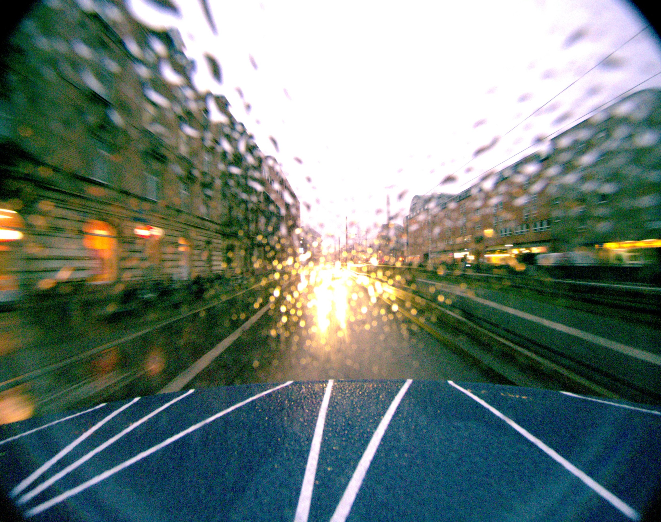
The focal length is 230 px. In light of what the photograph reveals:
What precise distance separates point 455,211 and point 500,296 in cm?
6181

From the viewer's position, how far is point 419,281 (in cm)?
691

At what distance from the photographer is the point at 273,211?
4294 centimetres

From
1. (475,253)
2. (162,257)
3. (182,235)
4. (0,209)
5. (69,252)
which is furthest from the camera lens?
(475,253)

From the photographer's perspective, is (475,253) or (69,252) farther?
(475,253)

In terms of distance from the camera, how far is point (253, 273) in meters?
29.8

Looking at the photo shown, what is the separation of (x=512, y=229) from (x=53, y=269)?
202ft

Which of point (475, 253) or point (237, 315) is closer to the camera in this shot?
point (237, 315)

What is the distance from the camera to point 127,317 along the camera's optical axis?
6889mm

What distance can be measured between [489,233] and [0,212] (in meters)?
63.0

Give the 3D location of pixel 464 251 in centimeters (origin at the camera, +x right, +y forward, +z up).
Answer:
(2840, 4988, 267)

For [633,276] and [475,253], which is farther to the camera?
[475,253]

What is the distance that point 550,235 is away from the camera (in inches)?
1425

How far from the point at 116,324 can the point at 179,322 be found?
5.09 ft

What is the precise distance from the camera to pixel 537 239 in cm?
3862

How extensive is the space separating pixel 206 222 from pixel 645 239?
45.5 metres

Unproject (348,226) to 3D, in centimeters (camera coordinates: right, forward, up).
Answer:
(302, 4295, 676)

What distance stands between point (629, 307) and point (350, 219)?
36940 millimetres

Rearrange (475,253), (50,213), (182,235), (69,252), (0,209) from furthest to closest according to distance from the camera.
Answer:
(475,253)
(182,235)
(69,252)
(50,213)
(0,209)

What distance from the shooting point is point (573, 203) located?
1266 inches

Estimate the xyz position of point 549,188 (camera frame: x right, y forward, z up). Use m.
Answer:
(34.00, 36.20, 11.66)

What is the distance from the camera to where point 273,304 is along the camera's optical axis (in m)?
9.63

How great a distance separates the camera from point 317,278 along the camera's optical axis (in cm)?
1978
